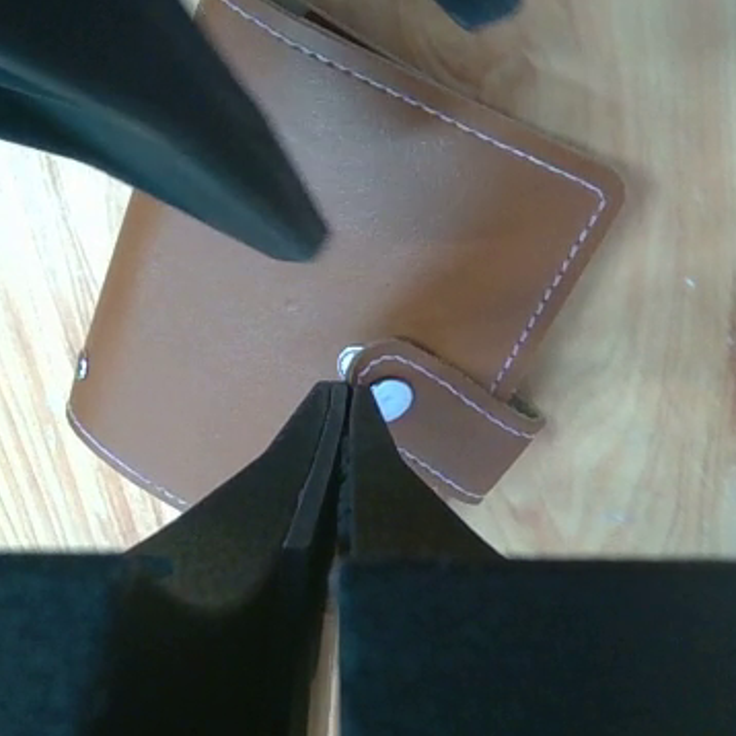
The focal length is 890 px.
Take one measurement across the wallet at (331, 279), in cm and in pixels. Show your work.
Actual span ~ 7.8 cm
Endpoints: (128, 206), (532, 351)
Span in the image = sqrt((532 - 128)**2 + (351 - 206)**2) = 429 px
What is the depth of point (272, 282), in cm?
15.5
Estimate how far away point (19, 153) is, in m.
0.187
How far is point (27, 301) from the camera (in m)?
0.201
